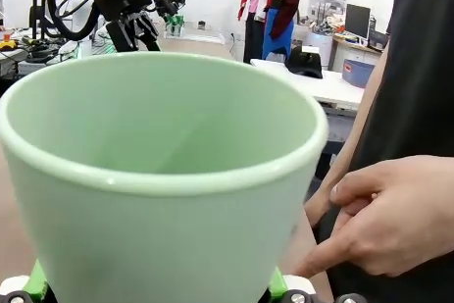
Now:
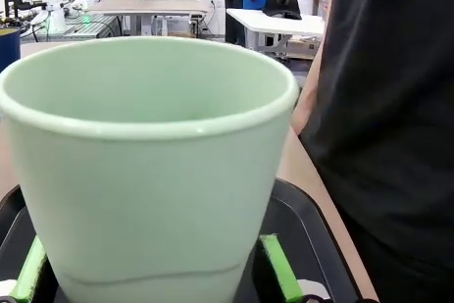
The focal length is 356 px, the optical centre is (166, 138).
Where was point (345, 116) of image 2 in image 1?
hidden
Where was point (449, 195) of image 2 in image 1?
out of view
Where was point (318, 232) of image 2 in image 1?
out of view
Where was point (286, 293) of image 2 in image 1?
on the gripper
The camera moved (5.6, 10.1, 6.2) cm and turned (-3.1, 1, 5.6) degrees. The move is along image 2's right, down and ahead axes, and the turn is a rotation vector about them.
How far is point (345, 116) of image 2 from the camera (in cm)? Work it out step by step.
Match in image 1: hidden, so can't triangulate
Depth ≈ 30.6 cm
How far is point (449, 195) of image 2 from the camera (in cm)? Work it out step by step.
Match in image 1: out of view, so can't triangulate
Depth ≈ 20.3 cm
